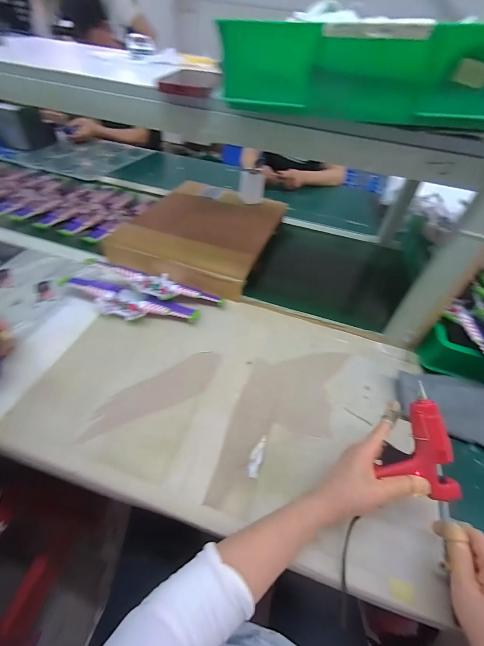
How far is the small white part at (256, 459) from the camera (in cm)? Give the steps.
Edges: (263, 435), (252, 479)
True size ≈ 6.6 cm
Apparent size = √((263 − 252)² + (479 − 435)²) = 45 px
Focal length ≈ 280 px
Distance from the camera = focal length × true size ÷ apparent size = 280 × 6.6 ÷ 45 = 41.1 cm
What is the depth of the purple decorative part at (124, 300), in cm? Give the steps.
Edges: (65, 282), (195, 321)
True size ≈ 28.2 cm
Apparent size = √((195 − 65)² + (321 − 282)²) = 136 px
Distance from the camera = focal length × true size ÷ apparent size = 280 × 28.2 ÷ 136 = 58.1 cm
